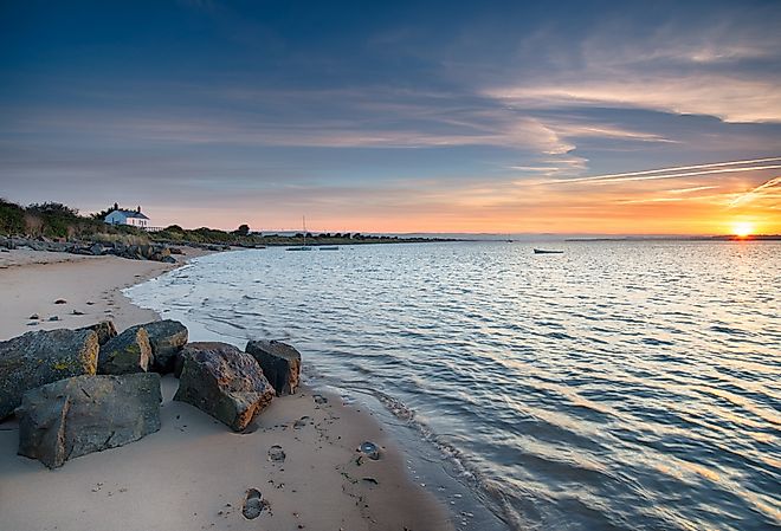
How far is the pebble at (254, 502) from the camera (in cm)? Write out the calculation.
Opposite edges: (253, 488), (253, 519)
Physical span ≈ 31.5 cm
Span in the image = 519 − 488 = 31 px
Focal length ≈ 460 px
Depth = focal length × physical span / span in the image = 460 × 31.5 / 31 = 467.4 cm
